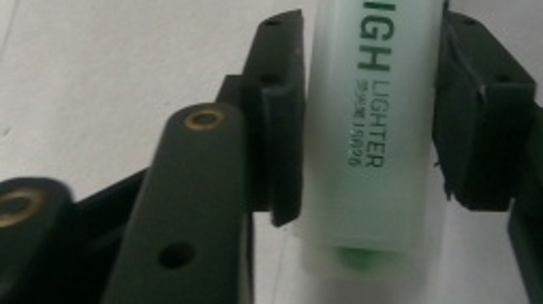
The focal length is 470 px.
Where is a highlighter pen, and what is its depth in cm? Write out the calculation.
Position in the image: (368, 110)
Opposite edges: (315, 35), (436, 46)
Apparent size = sqrt((436 - 315)^2 + (46 - 35)^2) = 121 px
Real size: about 2.2 cm
Depth = focal length * real size / apparent size = 470 * 2.2 / 121 = 8.5 cm
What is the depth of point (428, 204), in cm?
11.5
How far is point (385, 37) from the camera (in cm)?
8.1
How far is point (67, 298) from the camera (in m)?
0.056
